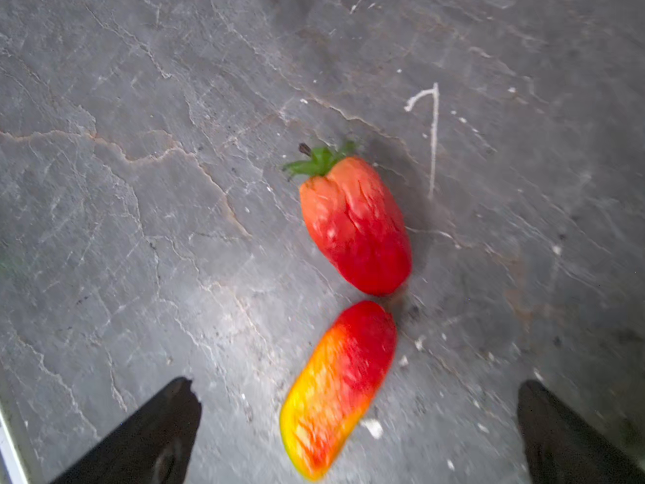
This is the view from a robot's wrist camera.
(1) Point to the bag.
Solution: No bag in this image
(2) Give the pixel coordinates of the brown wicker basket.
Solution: Not in the image
